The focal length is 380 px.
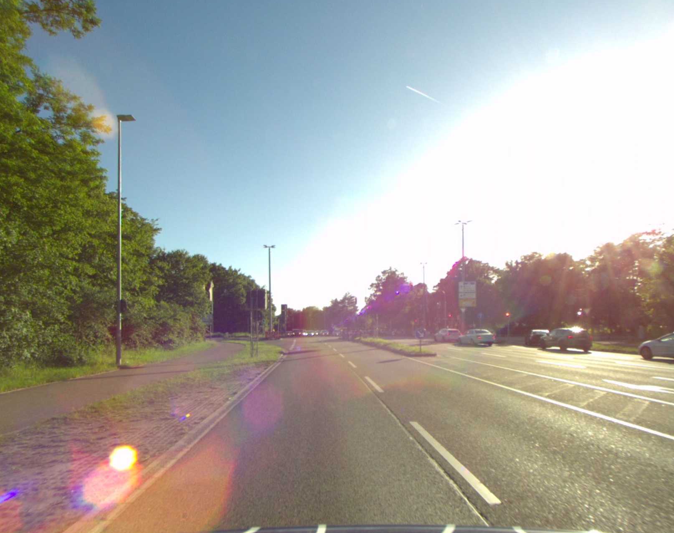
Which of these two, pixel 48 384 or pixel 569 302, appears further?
pixel 569 302

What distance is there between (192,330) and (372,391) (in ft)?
86.2

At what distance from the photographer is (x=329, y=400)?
848 centimetres

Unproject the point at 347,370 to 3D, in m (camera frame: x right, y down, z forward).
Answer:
(0.38, 3.97, 14.08)

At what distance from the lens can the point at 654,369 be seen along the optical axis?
13830mm

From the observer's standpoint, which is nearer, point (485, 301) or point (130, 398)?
point (130, 398)

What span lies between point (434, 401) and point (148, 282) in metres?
23.6

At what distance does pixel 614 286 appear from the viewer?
74.8 meters

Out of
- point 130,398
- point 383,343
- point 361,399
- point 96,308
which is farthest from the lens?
point 383,343

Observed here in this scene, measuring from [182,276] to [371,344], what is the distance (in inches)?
649

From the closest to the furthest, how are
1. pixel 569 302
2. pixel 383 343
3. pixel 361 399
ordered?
pixel 361 399, pixel 383 343, pixel 569 302

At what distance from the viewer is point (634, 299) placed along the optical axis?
71.5 metres

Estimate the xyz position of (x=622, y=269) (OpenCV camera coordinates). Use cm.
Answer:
(5214, 119, 7290)

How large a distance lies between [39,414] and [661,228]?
3836 inches

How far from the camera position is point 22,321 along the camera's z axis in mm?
10940

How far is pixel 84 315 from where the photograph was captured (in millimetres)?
14687

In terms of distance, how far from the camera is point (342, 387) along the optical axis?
33.6ft

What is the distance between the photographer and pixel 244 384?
11.4m

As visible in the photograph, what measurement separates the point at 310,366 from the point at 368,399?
26.2 ft

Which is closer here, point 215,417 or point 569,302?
point 215,417

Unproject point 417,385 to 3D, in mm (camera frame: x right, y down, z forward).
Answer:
(2213, 3295, 10182)

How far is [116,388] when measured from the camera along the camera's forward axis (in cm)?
1031

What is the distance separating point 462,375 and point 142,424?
9.39 meters
